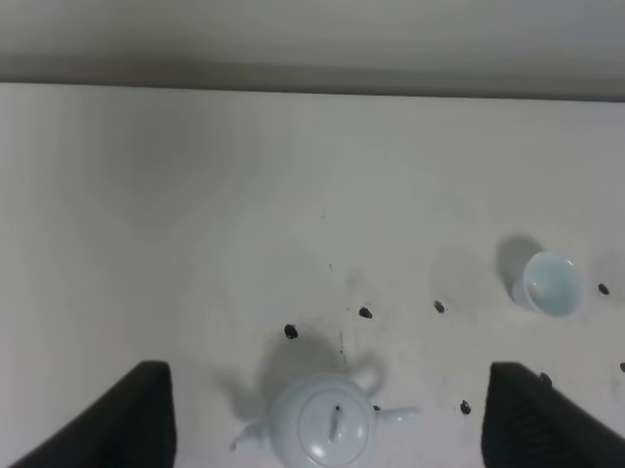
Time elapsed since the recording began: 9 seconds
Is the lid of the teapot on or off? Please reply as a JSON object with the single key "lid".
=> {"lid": "on"}
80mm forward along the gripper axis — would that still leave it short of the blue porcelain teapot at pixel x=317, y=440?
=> Yes
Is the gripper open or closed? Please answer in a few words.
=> The gripper is open.
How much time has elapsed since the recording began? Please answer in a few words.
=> 9 seconds.
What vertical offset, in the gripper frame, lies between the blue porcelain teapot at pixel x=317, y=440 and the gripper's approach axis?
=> Down: 187mm
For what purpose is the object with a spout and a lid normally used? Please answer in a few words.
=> Brewing and pouring tea.
